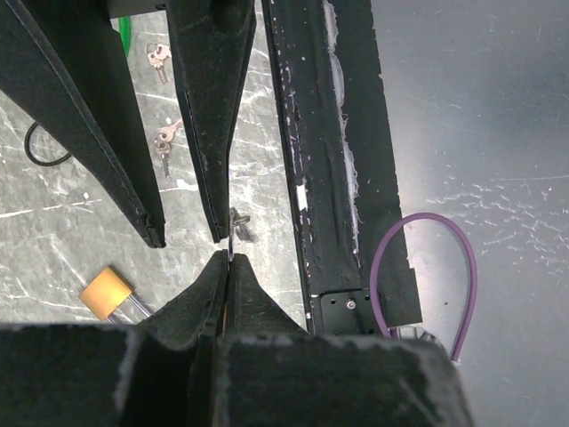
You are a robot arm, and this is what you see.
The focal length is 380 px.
Estimate the real-world distance between the spot at x=48, y=147 and the spot at x=146, y=313. A rough figure will do. Tell me briefly.
Going straight from the spot at x=48, y=147 to the spot at x=146, y=313 covers 248 millimetres.
Estimate the real-world distance between the spot at x=543, y=209 and the spot at x=268, y=106. A rough figure will do. Tell me briefly.
Going straight from the spot at x=543, y=209 to the spot at x=268, y=106 covers 340 millimetres.
Estimate the real-world distance between the spot at x=324, y=33 and the spot at x=508, y=205. A rough figure will do. Tell me briefly.
Going straight from the spot at x=324, y=33 to the spot at x=508, y=205 covers 292 millimetres.
At what distance from the camera does the spot at x=543, y=209 appear? A rough figure will do. Tell me briefly.
In camera coordinates, the spot at x=543, y=209 has a depth of 466 millimetres.
